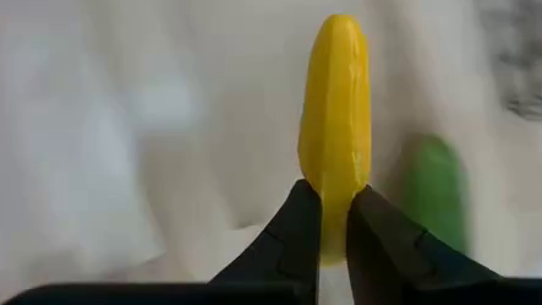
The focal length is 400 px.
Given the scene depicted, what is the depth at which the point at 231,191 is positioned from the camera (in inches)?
9.37

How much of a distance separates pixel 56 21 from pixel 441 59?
0.23 m

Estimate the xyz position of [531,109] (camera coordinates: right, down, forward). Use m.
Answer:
(0.181, -0.030, 0.259)

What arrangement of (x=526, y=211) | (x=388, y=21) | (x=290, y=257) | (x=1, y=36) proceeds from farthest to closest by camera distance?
1. (x=526, y=211)
2. (x=388, y=21)
3. (x=1, y=36)
4. (x=290, y=257)

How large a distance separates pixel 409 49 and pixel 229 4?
0.377 feet

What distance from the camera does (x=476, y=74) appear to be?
9.92 inches

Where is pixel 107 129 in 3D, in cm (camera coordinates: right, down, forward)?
(-9.0, -1.3, 22.5)

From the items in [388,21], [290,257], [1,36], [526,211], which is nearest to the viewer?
[290,257]

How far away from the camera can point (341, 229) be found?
0.325ft

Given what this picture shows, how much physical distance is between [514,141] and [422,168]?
0.09 meters

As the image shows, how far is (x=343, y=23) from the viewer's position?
0.305ft

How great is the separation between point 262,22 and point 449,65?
0.12 metres

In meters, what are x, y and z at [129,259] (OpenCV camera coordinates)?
(-0.080, 0.060, 0.234)

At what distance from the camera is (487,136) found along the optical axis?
0.845 feet

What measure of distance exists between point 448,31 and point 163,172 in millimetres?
199

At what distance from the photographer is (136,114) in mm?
227

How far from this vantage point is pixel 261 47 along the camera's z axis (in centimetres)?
23.2

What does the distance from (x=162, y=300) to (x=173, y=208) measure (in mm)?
204

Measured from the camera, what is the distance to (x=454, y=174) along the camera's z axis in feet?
0.74

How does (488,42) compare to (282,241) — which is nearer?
(282,241)

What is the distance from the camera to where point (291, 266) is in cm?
6.3

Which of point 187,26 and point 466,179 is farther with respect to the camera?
point 466,179

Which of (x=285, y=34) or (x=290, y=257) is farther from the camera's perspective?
(x=285, y=34)
